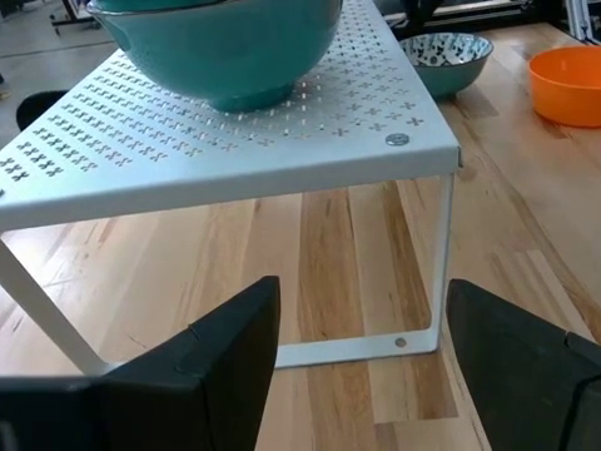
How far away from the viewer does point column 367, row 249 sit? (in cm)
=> That's 30.9 cm.
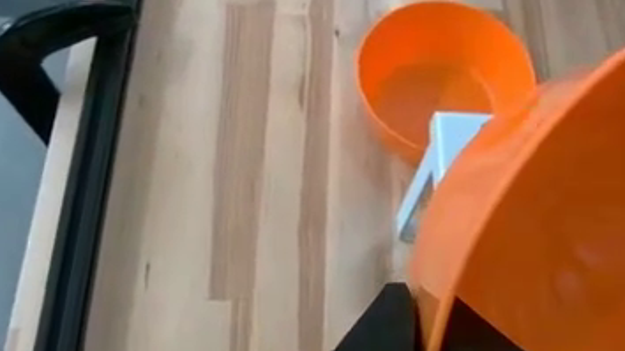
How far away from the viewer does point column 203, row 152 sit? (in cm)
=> That's 40.0 cm.
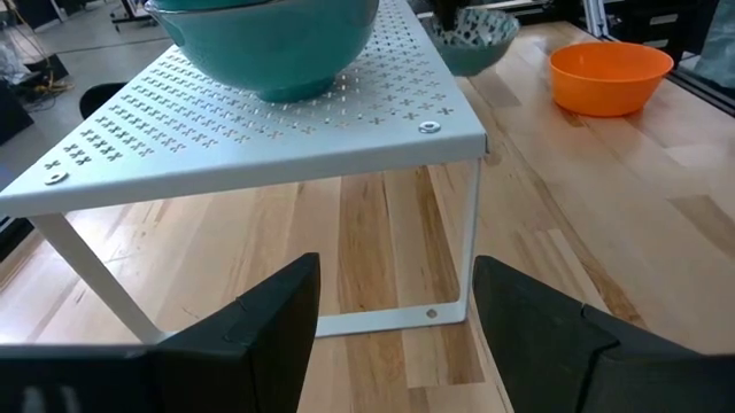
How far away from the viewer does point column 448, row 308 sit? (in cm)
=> That's 24.8 cm.
